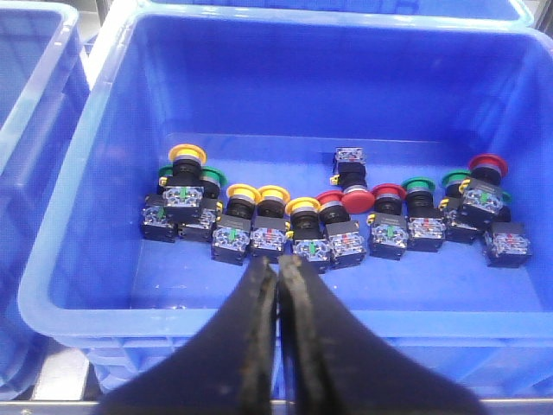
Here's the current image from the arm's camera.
What distance is the surface at (104, 367) from the camera at? A rough figure will do. Answer in a sentence. The surface at (104, 367) sits about 0.29 m away.
How far away from the viewer does the surface at (43, 322) sit? A rough figure will do. Tell me briefly. Looks like 0.22 m.
From the camera, how far is the surface at (263, 367)? A rough figure will do. Answer in a sentence. The depth is 0.07 m.
between the surface at (395, 141) and the surface at (409, 351) which is further from camera
Answer in a sentence. The surface at (395, 141) is farther.
